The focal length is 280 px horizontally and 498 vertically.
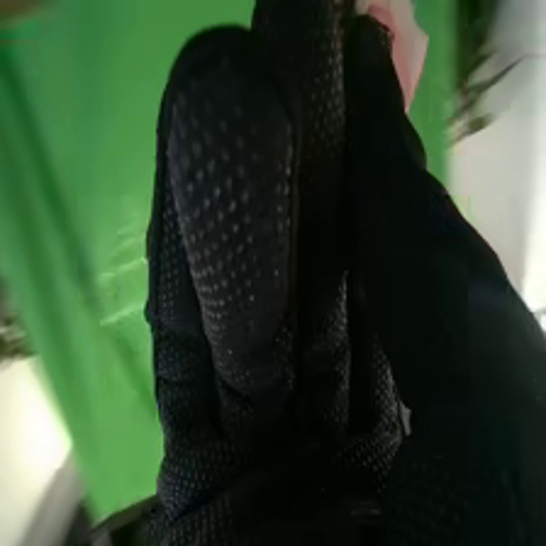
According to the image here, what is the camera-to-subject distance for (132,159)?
1112mm

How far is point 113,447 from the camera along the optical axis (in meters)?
1.312

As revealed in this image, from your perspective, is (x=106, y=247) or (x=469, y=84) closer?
(x=106, y=247)

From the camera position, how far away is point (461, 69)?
2352mm

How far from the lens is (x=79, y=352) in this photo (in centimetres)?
119.2

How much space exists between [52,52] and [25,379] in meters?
2.514

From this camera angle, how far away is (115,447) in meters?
1.314

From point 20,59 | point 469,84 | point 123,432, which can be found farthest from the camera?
point 469,84

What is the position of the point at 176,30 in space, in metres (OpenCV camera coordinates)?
(-0.382, -0.523, 1.056)

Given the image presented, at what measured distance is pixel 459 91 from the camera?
7.847ft

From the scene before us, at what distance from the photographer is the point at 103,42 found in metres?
1.032

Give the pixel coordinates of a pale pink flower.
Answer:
(405, 47)

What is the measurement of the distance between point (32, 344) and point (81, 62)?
0.691 meters

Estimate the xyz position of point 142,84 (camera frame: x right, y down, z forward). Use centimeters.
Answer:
(-52.1, -41.2, 107.1)

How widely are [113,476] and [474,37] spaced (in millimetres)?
3173

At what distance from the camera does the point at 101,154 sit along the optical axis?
1.097 metres

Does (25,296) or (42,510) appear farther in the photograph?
(42,510)

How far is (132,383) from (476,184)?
3.009 meters
